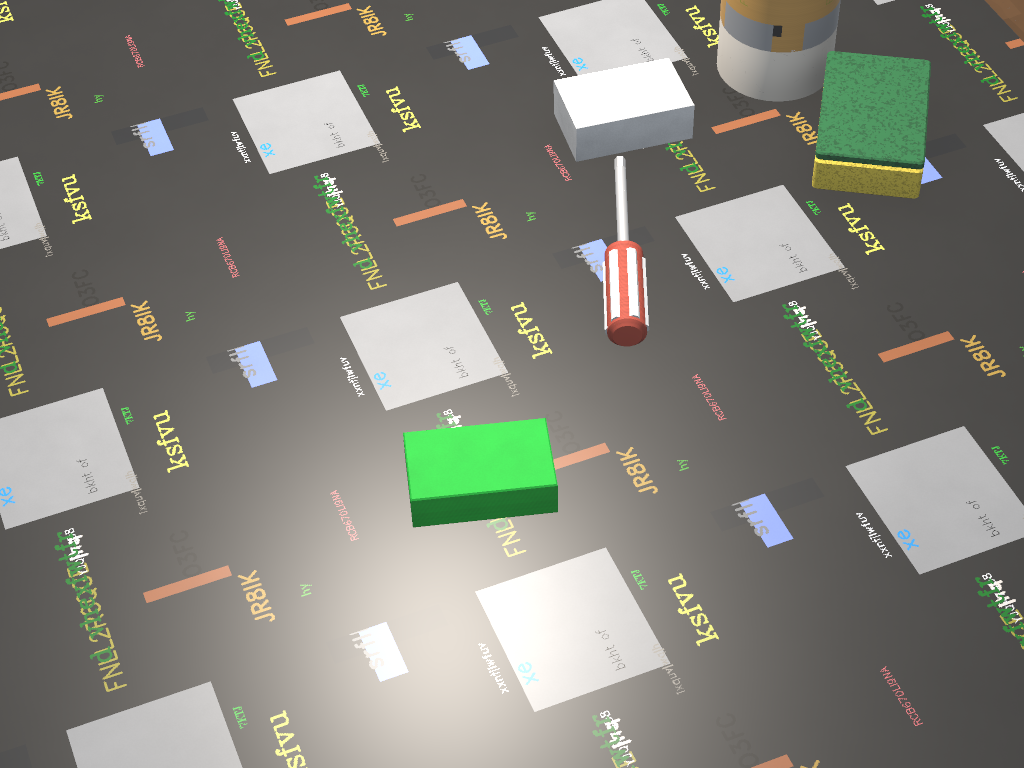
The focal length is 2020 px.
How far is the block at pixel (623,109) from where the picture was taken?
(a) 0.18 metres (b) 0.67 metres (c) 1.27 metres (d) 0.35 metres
(c)
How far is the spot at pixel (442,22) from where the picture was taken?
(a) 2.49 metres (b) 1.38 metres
(b)
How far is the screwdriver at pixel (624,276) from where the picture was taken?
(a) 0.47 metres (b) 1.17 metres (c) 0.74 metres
(b)
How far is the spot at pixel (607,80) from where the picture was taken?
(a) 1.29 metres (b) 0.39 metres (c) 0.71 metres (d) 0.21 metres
(a)
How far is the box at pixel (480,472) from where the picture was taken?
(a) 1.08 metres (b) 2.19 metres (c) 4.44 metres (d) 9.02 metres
(a)
